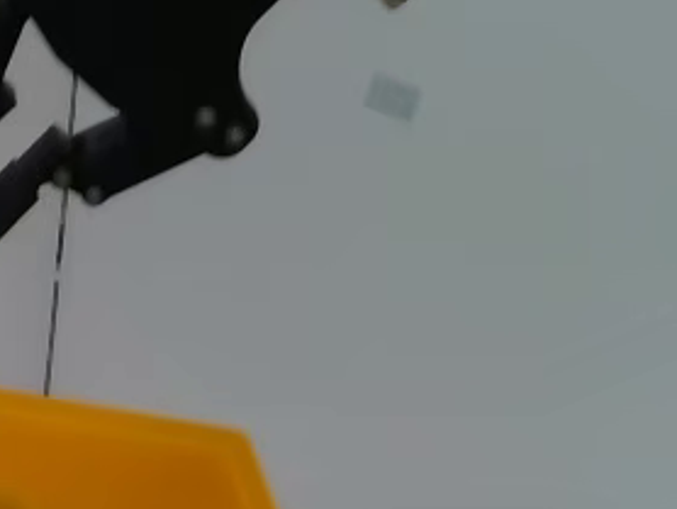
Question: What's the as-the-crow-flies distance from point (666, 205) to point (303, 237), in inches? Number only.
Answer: 8.0

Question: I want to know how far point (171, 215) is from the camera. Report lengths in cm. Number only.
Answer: 86.9

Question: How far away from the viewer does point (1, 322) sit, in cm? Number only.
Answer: 84.0

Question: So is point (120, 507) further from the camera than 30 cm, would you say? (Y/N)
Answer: Y

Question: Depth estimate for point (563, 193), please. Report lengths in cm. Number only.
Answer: 81.2

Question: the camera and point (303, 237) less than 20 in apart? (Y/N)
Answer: N

